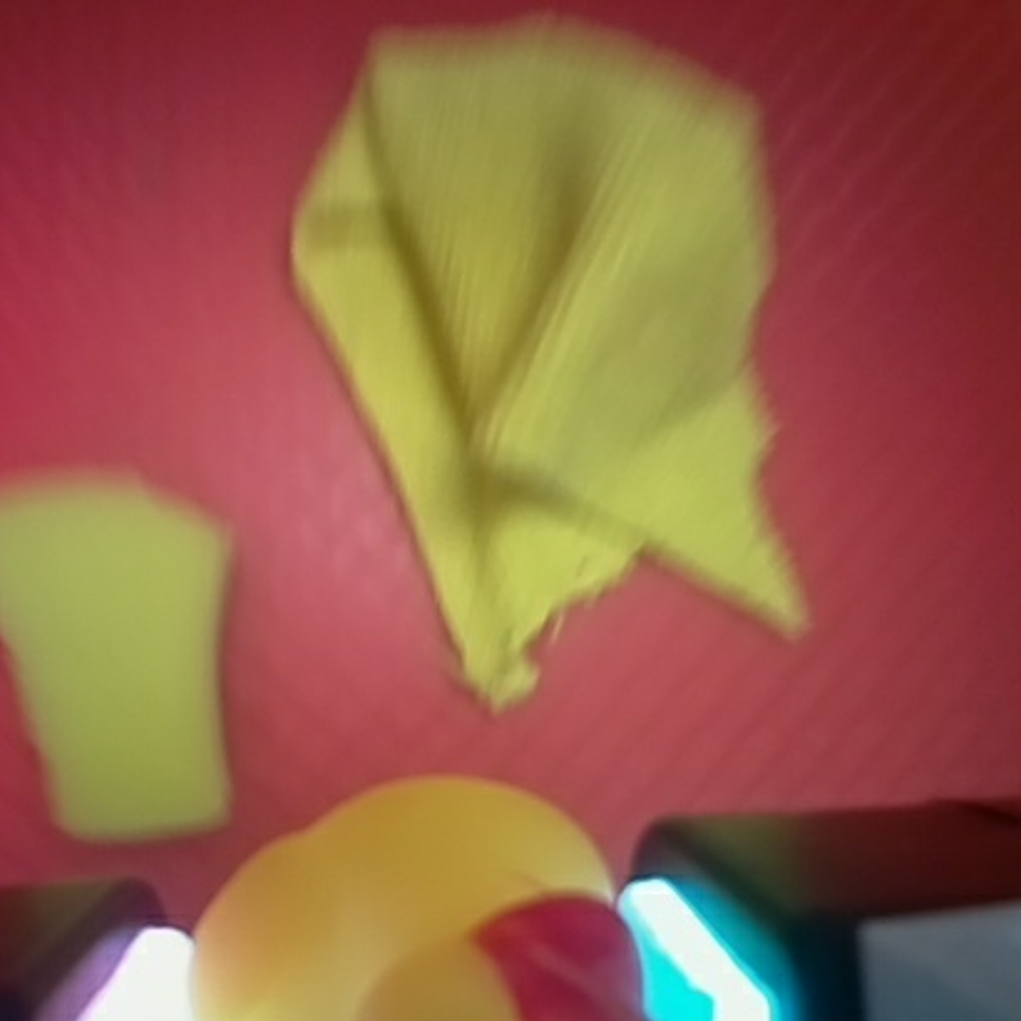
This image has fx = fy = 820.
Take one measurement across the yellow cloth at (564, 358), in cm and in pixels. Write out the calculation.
Real span ≈ 7.3 cm
Endpoints: (351, 380), (749, 339)
Apparent span = sqrt((749 - 351)^2 + (380 - 339)^2) = 400 px
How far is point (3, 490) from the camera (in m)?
0.15
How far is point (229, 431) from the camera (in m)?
0.15
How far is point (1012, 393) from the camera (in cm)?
17.3
